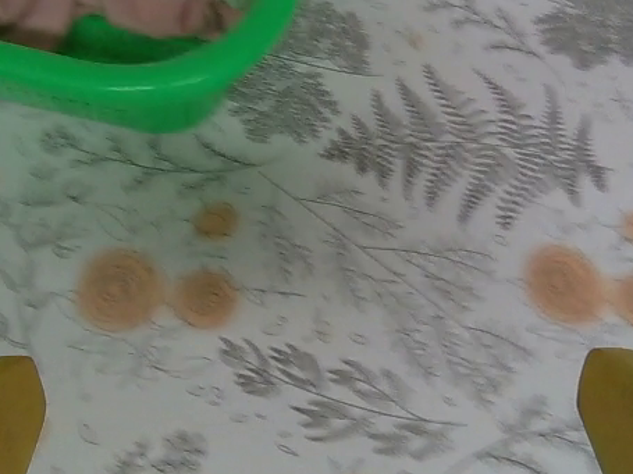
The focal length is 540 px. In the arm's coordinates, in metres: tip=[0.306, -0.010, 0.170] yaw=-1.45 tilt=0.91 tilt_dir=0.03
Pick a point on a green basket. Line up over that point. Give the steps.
Green basket: pixel (110, 74)
Spot straight below the gripper: (269, 415)
Gap right in the image ~ -0.060 m
Gap up in the image ~ 0.104 m
Image right, in the arm's axes = (cos(yaw), sin(yaw)) = (cos(-1.45), sin(-1.45)) = (0.121, -0.993)
Image up, in the arm's axes = (-sin(yaw), cos(yaw)) = (0.993, 0.121)
Move = gap right * image right + gap up * image up = -0.060 * (0.121, -0.993) + 0.104 * (0.993, 0.121) = (0.096, 0.072) m
Goal = tip + move = (0.306, -0.010) + (0.096, 0.072) = (0.402, 0.062) m
Length of the move = sqrt(0.096**2 + 0.072**2) = 0.120 m
Lined up before moving (within 0.02 m)? 0.120 >= 0.02, so no
